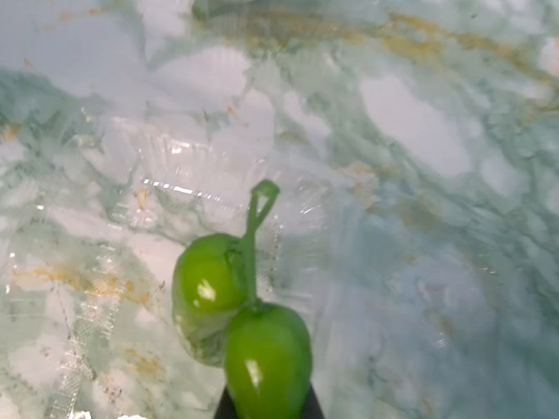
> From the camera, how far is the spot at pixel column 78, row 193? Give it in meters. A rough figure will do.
0.22 meters
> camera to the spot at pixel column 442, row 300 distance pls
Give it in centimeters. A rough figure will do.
25 centimeters
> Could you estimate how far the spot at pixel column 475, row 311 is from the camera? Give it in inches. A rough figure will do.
10 inches
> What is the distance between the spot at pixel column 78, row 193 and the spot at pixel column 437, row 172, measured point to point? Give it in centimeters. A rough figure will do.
22 centimeters
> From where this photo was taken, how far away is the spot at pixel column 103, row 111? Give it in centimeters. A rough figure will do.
23 centimeters
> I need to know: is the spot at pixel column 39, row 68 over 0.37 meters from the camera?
no
